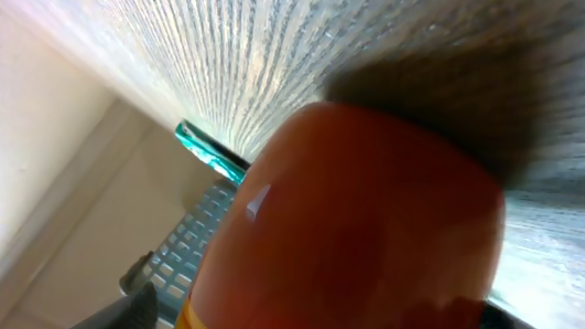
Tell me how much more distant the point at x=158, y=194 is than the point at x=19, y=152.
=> 10.0 inches
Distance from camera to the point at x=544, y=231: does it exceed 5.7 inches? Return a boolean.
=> false
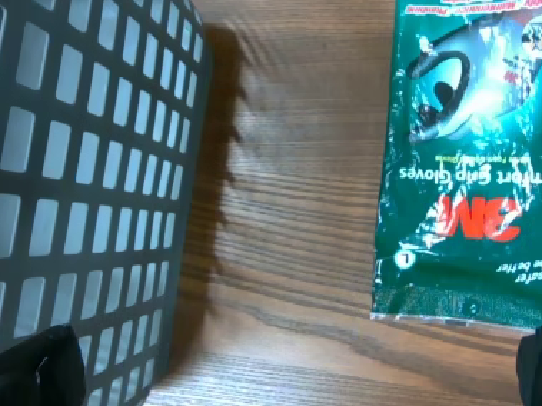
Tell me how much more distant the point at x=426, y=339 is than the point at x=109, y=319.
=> 2.0 inches
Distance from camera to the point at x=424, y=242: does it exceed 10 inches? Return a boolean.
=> true
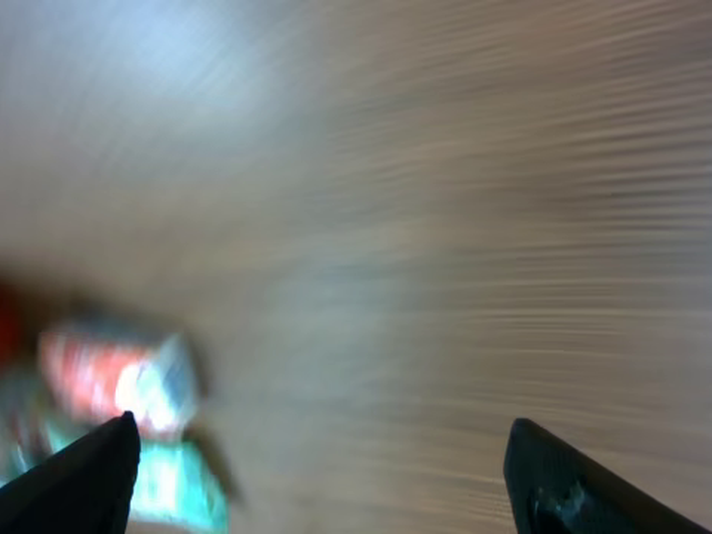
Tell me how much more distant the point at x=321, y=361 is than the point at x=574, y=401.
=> 1.2 inches
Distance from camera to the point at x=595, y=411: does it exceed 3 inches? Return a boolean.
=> true
